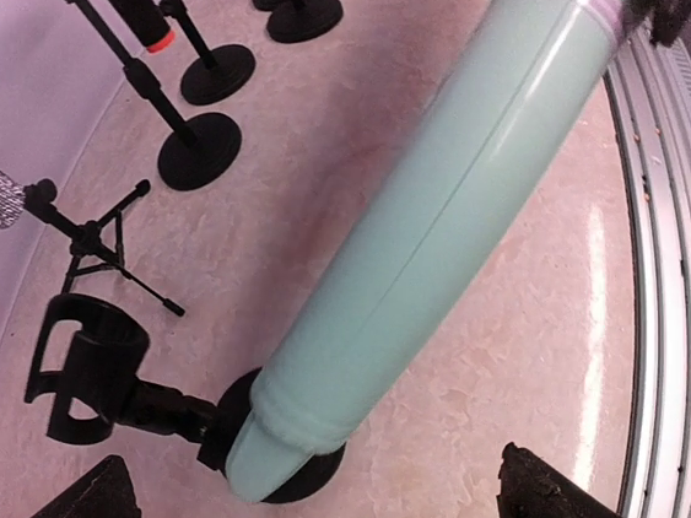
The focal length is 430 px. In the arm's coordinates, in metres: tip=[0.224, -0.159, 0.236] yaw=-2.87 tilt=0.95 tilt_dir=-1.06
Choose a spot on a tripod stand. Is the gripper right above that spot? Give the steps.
Tripod stand: pixel (38, 195)
Where the gripper would land: (414, 466)
Error right in the picture ≈ -0.271 m
Error up in the picture ≈ 0.203 m
Picture right, in the arm's axes = (cos(yaw), sin(yaw)) = (cos(-2.87), sin(-2.87)) = (-0.963, -0.268)
Picture up, in the arm's axes = (-sin(yaw), cos(yaw)) = (0.268, -0.963)
Move = error right × picture right + error up × picture up = -0.271 × (-0.963, -0.268) + 0.203 × (0.268, -0.963) = (0.315, -0.123) m
Goal = tip + move = (0.224, -0.159) + (0.315, -0.123) = (0.539, -0.282) m
Distance to move = √(0.315² + (-0.123)²) = 0.338 m
Lined up (within 0.02 m)? 0.338 ≥ 0.02, so no
